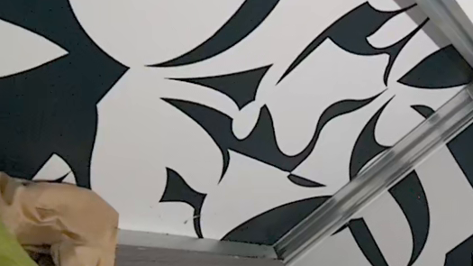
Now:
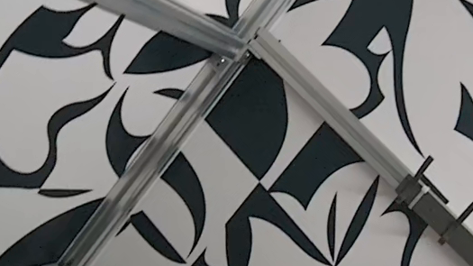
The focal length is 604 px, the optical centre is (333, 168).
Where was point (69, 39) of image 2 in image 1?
[372, 38]
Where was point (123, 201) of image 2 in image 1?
[348, 204]
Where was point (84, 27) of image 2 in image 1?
[387, 29]
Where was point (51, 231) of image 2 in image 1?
[280, 214]
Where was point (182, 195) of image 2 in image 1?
[406, 213]
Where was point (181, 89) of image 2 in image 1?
[433, 109]
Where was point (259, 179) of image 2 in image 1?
out of view
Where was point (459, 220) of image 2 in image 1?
out of view
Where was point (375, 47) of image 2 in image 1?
out of view
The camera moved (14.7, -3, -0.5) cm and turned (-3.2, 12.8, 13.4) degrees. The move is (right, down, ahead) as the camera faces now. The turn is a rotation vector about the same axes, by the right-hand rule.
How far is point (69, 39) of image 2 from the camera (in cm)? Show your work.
In image 1: (372, 38)
Lens distortion: small, but non-square pixels can throw off triangulation
Depth: about 65.4 cm
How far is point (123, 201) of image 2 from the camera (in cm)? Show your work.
In image 1: (348, 204)
Lens distortion: small
With the camera's turn undone = (348, 204) rotated by (3.2, -12.8, -13.4) degrees = (217, 182)
Parallax in x = 217 - 123 = 94 px
Pixels from centre = 217 - 333 = -116 px
Depth = (focal length * move right - pixels from centre * move ahead) / parallax = (604 * 14.7 - (-116) * (-0.5)) / 94 = (8878.8 - 58) / 94 = 8820.8 / 94 = 93.8 cm
